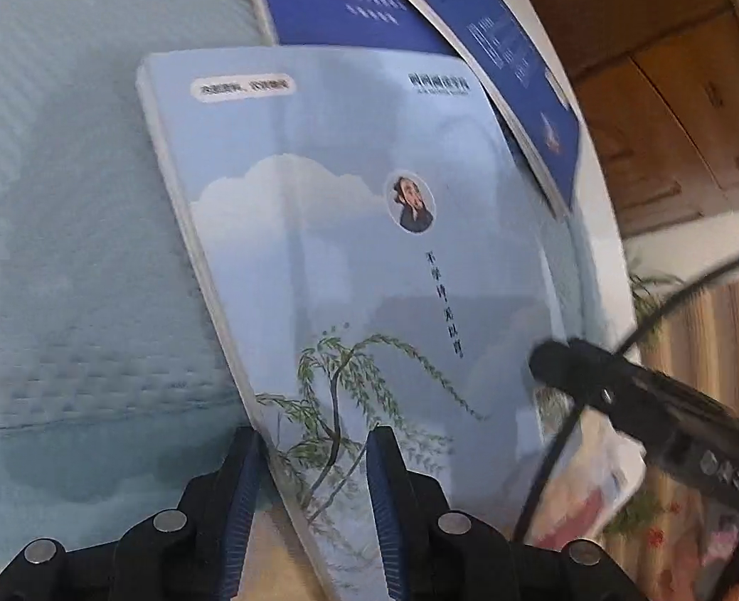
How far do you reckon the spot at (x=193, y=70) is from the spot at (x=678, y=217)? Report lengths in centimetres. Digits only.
138.8
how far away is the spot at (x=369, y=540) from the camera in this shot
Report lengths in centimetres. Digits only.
13.8
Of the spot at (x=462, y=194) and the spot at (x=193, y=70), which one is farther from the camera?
spot at (x=462, y=194)
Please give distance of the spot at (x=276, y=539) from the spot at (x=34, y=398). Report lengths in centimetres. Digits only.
8.9
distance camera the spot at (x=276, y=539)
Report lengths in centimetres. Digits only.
12.9
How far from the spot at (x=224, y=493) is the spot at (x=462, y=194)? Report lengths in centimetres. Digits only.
15.6
